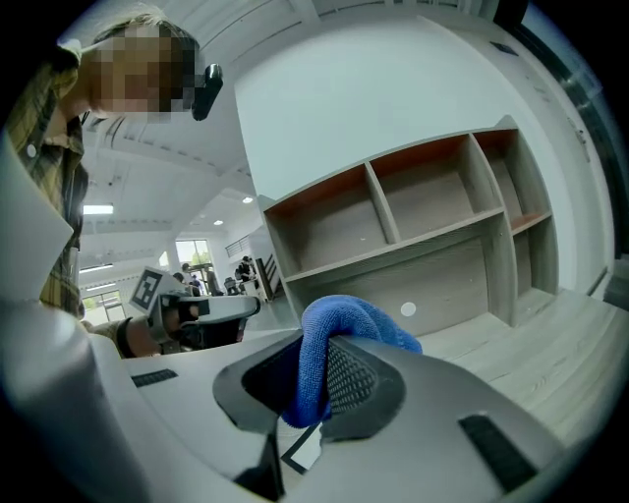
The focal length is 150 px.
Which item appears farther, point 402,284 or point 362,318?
point 402,284

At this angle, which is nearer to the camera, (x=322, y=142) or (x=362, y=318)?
(x=362, y=318)

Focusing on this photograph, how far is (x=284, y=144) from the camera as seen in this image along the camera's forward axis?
50.2 centimetres

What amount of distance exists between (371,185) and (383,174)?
107 millimetres

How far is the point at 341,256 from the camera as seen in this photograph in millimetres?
476

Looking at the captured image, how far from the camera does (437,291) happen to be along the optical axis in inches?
15.14

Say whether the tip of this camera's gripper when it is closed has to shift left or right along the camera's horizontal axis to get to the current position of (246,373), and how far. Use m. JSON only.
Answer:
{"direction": "left", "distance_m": 0.022}

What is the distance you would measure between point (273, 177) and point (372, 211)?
39.3 centimetres

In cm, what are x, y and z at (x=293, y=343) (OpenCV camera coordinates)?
(-1.3, 5.6, 8.5)

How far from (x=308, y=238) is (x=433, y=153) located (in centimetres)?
46.9

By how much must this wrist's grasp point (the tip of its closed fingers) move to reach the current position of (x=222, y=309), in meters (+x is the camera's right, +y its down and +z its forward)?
(-0.105, 0.014, 0.050)

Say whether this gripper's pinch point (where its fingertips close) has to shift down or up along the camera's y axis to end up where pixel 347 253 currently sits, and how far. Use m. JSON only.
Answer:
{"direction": "up", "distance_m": 0.056}

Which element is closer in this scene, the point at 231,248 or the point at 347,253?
the point at 347,253

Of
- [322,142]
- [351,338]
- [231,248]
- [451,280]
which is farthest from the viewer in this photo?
[231,248]

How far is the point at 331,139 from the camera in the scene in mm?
442

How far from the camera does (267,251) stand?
4386mm

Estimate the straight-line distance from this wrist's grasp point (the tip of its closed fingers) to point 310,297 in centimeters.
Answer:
41.2

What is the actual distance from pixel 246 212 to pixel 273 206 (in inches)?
158.55

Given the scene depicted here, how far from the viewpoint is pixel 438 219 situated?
14.32 inches

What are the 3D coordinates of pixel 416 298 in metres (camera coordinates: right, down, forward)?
(0.325, 0.138, 0.411)

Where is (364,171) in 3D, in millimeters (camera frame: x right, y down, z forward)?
(128, -217, 343)

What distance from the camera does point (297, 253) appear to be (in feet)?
1.683

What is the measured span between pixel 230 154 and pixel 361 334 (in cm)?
240.4

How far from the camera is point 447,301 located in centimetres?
37.3

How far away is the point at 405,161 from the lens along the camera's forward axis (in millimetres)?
331

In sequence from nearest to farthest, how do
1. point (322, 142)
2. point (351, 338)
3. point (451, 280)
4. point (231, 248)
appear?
1. point (351, 338)
2. point (451, 280)
3. point (322, 142)
4. point (231, 248)

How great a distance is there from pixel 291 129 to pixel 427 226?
0.611 m
